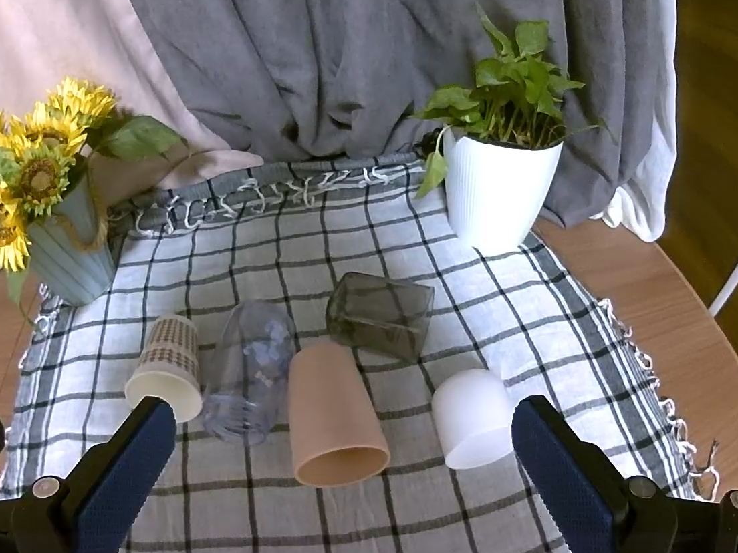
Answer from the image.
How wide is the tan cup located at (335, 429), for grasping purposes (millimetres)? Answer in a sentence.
The tan cup located at (335, 429) is approximately 65mm in width.
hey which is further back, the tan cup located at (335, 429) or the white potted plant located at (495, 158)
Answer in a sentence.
For the tan cup located at (335, 429) versus the white potted plant located at (495, 158), the deeper object is the white potted plant.
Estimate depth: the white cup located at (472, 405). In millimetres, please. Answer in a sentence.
The distance between the lens and the white cup located at (472, 405) is 292mm.
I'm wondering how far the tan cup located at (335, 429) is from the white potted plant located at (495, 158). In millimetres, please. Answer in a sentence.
The 3D distance between the white potted plant located at (495, 158) and the tan cup located at (335, 429) comes to 299mm.
